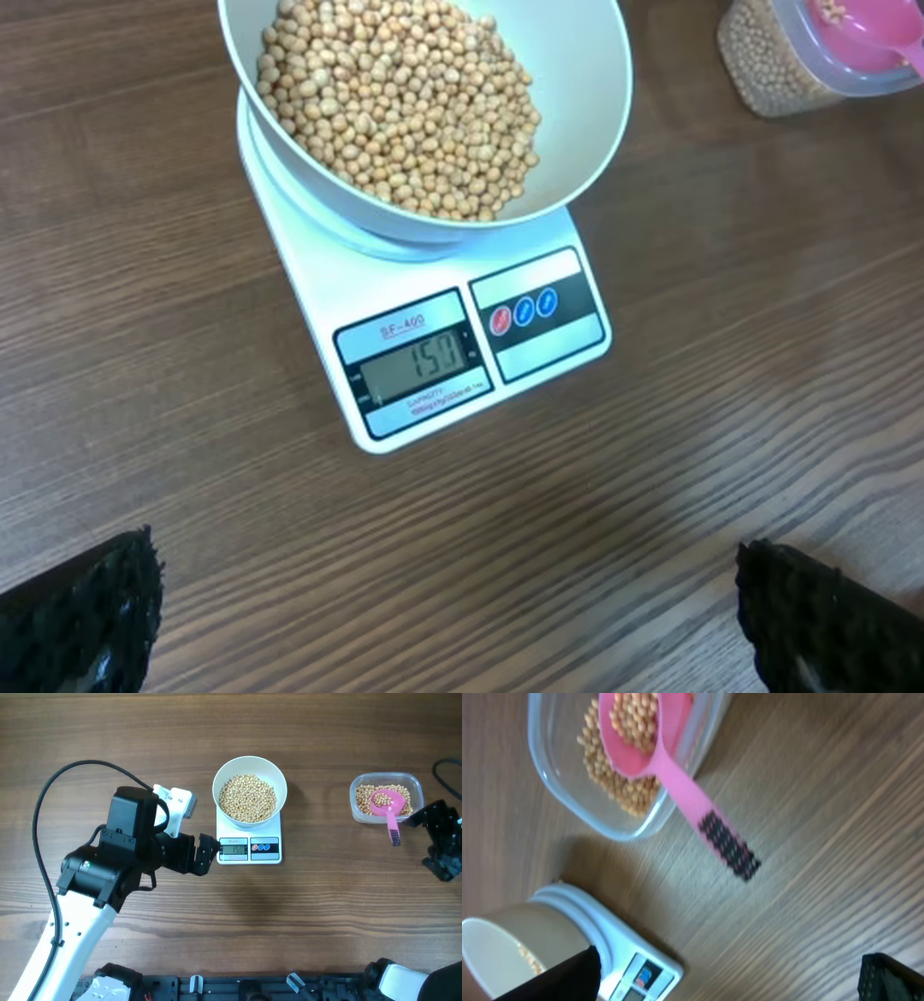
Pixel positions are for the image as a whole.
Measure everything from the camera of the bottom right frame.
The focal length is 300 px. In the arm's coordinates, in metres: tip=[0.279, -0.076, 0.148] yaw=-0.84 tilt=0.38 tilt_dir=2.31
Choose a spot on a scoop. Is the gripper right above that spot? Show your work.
Scoop: pixel (672, 774)
Going straight down, the gripper lands at: (812, 821)
Gap right in the image ~ -0.070 m
Gap up in the image ~ 0.043 m
Image right, in the arm's axes = (cos(yaw), sin(yaw)) = (cos(-0.84), sin(-0.84)) = (0.667, -0.745)
Image up, in the arm's axes = (-sin(yaw), cos(yaw)) = (0.745, 0.667)
Move = gap right * image right + gap up * image up = -0.070 * (0.667, -0.745) + 0.043 * (0.745, 0.667) = (-0.015, 0.081) m
Goal = tip + move = (0.279, -0.076) + (-0.015, 0.081) = (0.264, 0.005) m
Length of the move = sqrt((-0.015)**2 + 0.081**2) = 0.082 m
Lined up (within 0.02 m)? 0.082 >= 0.02, so no
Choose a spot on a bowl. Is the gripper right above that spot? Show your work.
Bowl: pixel (497, 949)
Going straight down, the gripper lands at: (812, 821)
Gap right in the image ~ -0.360 m
Gap up in the image ~ -0.195 m
Image right, in the arm's axes = (cos(yaw), sin(yaw)) = (cos(-0.84), sin(-0.84)) = (0.667, -0.745)
Image up, in the arm's axes = (-sin(yaw), cos(yaw)) = (0.745, 0.667)
Move = gap right * image right + gap up * image up = -0.360 * (0.667, -0.745) + (-0.195) * (0.745, 0.667) = (-0.385, 0.138) m
Goal = tip + move = (0.279, -0.076) + (-0.385, 0.138) = (-0.106, 0.062) m
Length of the move = sqrt((-0.385)**2 + 0.138**2) = 0.409 m
Lined up (within 0.02 m)? 0.409 >= 0.02, so no
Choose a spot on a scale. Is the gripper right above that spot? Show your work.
Scale: pixel (626, 967)
Going straight down, the gripper lands at: (812, 821)
Gap right in the image ~ -0.204 m
Gap up in the image ~ -0.212 m
Image right, in the arm's axes = (cos(yaw), sin(yaw)) = (cos(-0.84), sin(-0.84)) = (0.667, -0.745)
Image up, in the arm's axes = (-sin(yaw), cos(yaw)) = (0.745, 0.667)
Move = gap right * image right + gap up * image up = -0.204 * (0.667, -0.745) + (-0.212) * (0.745, 0.667) = (-0.294, 0.011) m
Goal = tip + move = (0.279, -0.076) + (-0.294, 0.011) = (-0.015, -0.065) m
Length of the move = sqrt((-0.294)**2 + 0.011**2) = 0.294 m
Lined up (within 0.02 m)? 0.294 >= 0.02, so no
